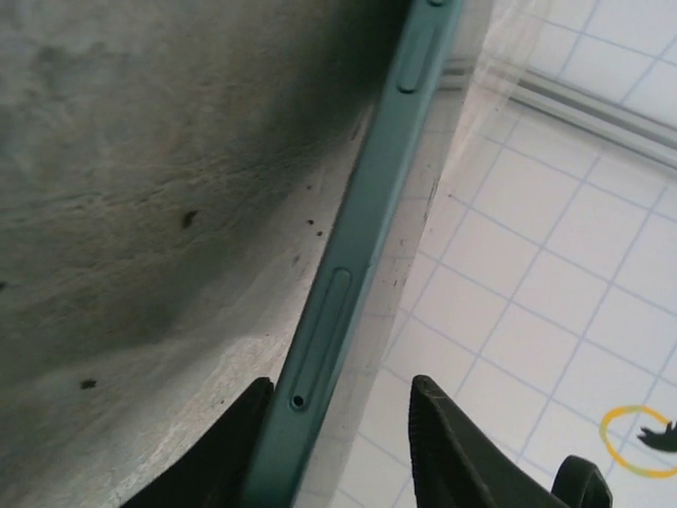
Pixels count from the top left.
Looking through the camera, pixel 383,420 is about 472 mm away.
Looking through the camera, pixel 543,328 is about 458 mm away.
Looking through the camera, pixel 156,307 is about 66 mm away.
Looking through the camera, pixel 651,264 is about 448 mm away.
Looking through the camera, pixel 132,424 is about 79 mm away.
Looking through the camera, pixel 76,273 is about 48 mm away.
